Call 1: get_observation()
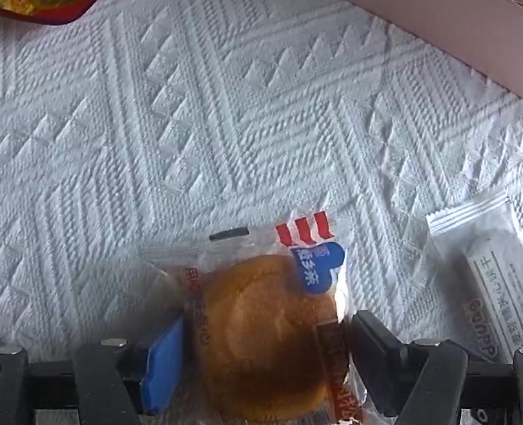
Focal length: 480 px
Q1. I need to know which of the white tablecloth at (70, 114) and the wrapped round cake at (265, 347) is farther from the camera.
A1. The white tablecloth.

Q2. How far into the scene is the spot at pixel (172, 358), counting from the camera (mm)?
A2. 121 mm.

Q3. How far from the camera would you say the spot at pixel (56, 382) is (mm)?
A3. 86 mm.

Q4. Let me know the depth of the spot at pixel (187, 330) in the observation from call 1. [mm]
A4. 137 mm.

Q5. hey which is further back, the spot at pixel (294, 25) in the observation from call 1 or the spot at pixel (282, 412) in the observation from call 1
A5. The spot at pixel (294, 25) in the observation from call 1.

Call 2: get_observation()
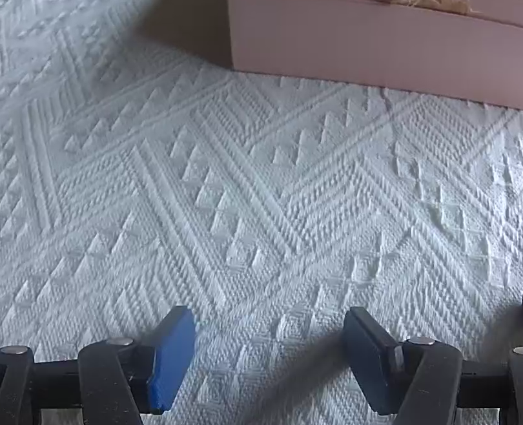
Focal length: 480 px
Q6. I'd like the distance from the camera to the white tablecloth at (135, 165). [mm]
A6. 219 mm.

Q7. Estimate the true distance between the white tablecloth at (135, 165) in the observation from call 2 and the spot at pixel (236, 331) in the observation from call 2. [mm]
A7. 96 mm.

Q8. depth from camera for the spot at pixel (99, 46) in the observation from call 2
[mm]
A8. 286 mm.

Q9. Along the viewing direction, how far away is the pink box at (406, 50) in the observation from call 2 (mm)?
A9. 230 mm.

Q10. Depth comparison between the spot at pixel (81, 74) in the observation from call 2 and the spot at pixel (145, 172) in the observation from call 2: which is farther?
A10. The spot at pixel (81, 74) in the observation from call 2.

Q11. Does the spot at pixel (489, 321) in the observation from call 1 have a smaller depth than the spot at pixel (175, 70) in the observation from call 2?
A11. Yes.

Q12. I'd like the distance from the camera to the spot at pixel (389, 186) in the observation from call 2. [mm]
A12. 209 mm.

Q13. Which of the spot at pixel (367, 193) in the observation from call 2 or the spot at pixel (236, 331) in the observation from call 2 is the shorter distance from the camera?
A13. The spot at pixel (236, 331) in the observation from call 2.

